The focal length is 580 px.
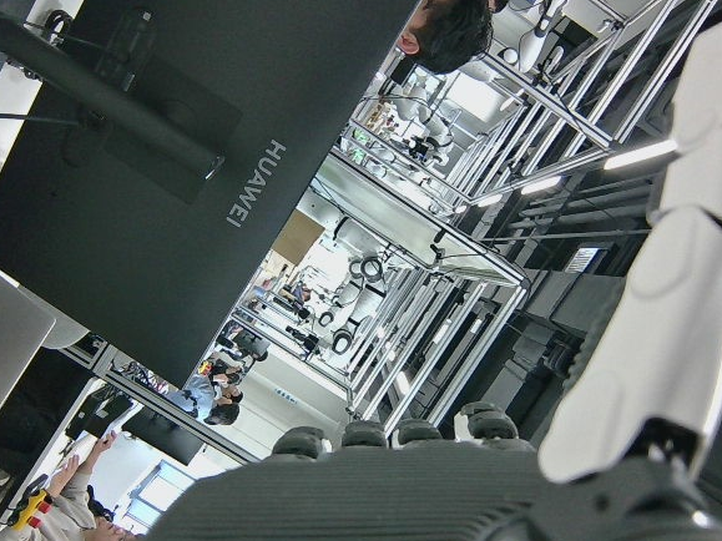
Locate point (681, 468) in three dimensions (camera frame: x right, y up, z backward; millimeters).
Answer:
(47, -29, -83)

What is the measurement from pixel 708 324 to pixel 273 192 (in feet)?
1.960

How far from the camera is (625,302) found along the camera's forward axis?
0.101 meters

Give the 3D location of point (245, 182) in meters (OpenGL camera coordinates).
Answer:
(-0.131, 0.099, -0.657)

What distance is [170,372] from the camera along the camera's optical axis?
70.6 centimetres

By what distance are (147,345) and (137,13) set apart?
0.381 m

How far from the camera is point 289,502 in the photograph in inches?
3.95

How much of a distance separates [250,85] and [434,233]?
174.9 cm

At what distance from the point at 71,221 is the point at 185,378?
22.9cm

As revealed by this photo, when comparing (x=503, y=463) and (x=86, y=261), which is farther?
(x=86, y=261)

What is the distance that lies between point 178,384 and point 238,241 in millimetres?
197

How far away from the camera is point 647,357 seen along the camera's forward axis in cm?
9.0

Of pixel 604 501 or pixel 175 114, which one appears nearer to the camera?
pixel 604 501

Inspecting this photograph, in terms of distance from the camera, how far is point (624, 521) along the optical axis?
3.05 inches

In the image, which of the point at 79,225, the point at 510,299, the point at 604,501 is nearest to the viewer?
the point at 604,501

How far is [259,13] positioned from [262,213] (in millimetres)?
216

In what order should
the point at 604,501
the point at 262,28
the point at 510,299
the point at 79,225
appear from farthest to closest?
the point at 510,299 → the point at 79,225 → the point at 262,28 → the point at 604,501

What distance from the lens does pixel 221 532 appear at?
0.097 m

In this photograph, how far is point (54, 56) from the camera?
56.9 centimetres

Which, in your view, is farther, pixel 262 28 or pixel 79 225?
pixel 79 225

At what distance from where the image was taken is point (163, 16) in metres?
0.643

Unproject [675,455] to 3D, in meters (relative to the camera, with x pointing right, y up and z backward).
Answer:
(0.047, -0.028, -0.085)

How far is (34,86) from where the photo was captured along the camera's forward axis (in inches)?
32.60
